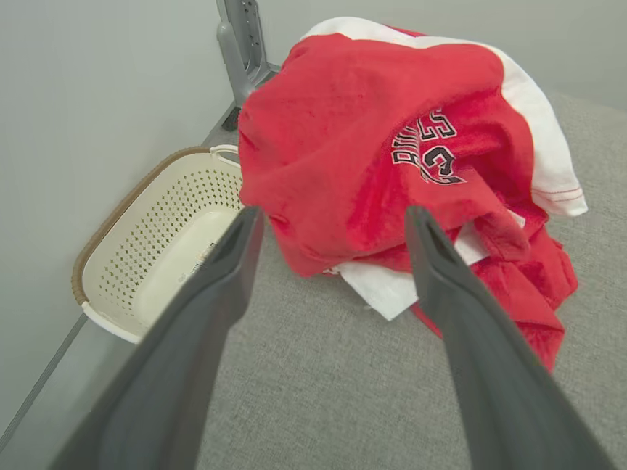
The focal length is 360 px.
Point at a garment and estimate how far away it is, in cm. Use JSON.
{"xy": [366, 128], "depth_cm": 18.3}
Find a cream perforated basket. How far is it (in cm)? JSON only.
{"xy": [148, 237], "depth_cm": 57.5}
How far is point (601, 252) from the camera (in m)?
0.249
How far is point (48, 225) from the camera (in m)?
0.436
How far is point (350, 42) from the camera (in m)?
0.239
